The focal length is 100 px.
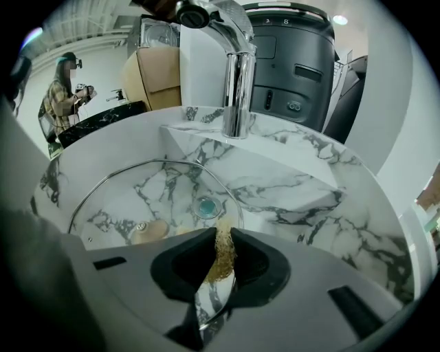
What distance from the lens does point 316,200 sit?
0.364 ft

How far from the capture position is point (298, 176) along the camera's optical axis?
0.113m

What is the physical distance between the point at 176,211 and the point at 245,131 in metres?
0.201

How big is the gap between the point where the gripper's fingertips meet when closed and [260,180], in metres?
0.093

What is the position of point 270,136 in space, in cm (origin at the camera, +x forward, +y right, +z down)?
(17.9, 9.4, -7.6)

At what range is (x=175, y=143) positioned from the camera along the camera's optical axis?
230 millimetres

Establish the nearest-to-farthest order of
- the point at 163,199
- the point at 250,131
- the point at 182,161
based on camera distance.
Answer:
the point at 250,131
the point at 163,199
the point at 182,161

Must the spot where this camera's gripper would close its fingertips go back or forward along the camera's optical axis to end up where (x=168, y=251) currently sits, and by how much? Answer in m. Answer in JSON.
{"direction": "back", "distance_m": 0.051}

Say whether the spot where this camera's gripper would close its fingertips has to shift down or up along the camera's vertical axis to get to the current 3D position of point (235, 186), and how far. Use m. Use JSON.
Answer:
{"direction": "up", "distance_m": 0.035}

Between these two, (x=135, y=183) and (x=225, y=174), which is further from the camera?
(x=135, y=183)

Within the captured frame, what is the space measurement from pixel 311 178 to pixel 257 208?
110mm

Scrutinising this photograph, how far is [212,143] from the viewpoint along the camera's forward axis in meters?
0.168

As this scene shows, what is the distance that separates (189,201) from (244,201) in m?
0.117

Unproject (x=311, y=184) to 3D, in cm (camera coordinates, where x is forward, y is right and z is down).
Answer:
(10.8, 11.4, 1.0)

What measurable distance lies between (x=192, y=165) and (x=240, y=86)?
177 millimetres

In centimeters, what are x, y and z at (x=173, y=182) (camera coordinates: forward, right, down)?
(25.9, -12.5, 1.4)

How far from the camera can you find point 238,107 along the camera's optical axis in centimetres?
13.8

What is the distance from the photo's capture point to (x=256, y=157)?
13.5cm

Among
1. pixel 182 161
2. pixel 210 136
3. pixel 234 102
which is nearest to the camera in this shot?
pixel 234 102

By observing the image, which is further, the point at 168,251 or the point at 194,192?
the point at 194,192

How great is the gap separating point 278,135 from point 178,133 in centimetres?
20.0

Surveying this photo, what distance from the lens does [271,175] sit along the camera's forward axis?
137 mm

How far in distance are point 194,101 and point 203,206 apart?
618mm

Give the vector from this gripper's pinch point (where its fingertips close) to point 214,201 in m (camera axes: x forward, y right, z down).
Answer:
(0.116, -0.007, 0.001)

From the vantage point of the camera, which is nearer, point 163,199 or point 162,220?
point 162,220

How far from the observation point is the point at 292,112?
353mm

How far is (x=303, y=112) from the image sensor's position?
33.1cm
